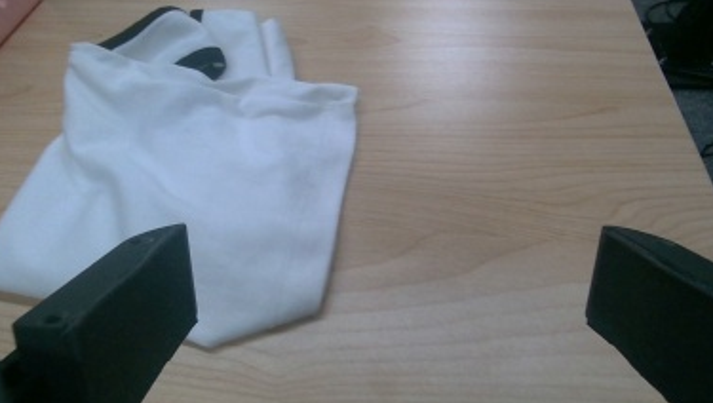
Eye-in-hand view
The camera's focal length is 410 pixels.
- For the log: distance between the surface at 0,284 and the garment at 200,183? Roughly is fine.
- Straight line: 0.10 metres.
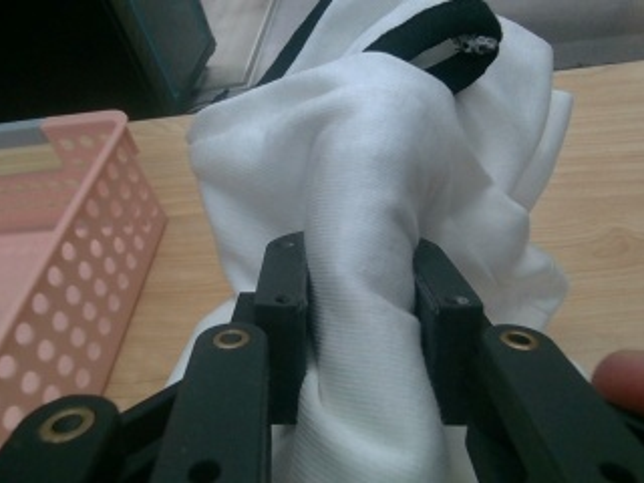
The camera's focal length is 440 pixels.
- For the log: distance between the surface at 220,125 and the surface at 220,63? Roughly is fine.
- Straight line: 1.99 metres.
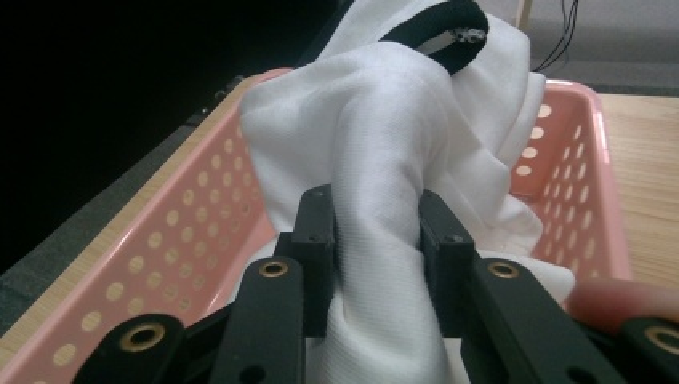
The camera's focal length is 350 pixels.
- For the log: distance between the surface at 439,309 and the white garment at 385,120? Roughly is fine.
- Straight line: 0.04 metres.
